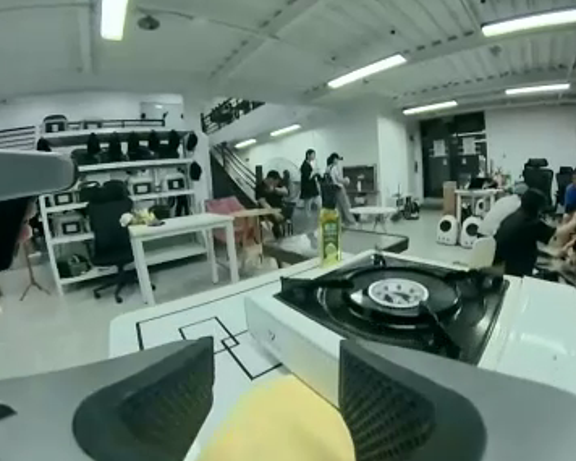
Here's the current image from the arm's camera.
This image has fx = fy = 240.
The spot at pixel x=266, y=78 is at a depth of 3.876 meters.
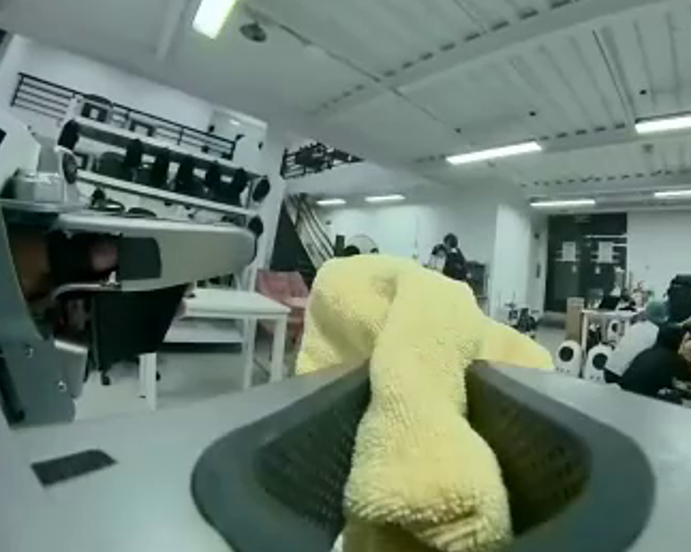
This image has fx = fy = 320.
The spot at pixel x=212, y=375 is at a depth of 3.085 meters.
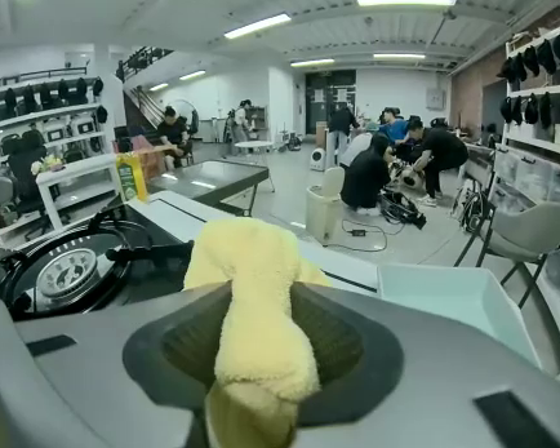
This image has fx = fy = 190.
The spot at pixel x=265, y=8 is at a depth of 2.025 meters.
